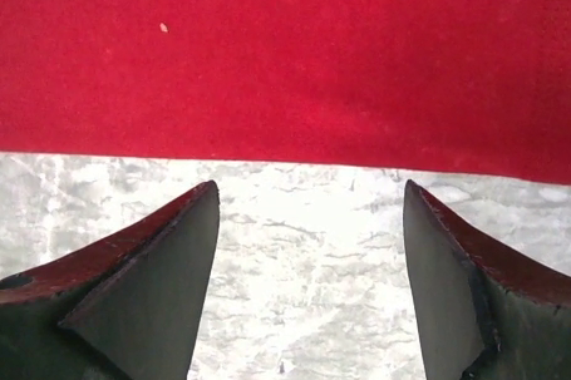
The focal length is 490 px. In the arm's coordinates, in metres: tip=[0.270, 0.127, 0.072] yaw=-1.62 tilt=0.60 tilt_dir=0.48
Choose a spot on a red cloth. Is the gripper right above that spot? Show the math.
Red cloth: pixel (404, 1)
Where the gripper would land: (362, 130)
Gap right in the image ≈ 0.014 m
Gap up in the image ≈ 0.052 m
Image right, in the arm's axes = (cos(yaw), sin(yaw)) = (cos(-1.62), sin(-1.62)) = (-0.049, -0.999)
Image up, in the arm's axes = (-sin(yaw), cos(yaw)) = (0.999, -0.049)
Move = gap right × image right + gap up × image up = 0.014 × (-0.049, -0.999) + 0.052 × (0.999, -0.049) = (0.051, -0.017) m
New position = tip + move = (0.270, 0.127) + (0.051, -0.017) = (0.321, 0.110) m
Distance to move = √(0.051² + (-0.017)²) = 0.054 m
Lined up (within 0.02 m)? 0.054 ≥ 0.02, so no
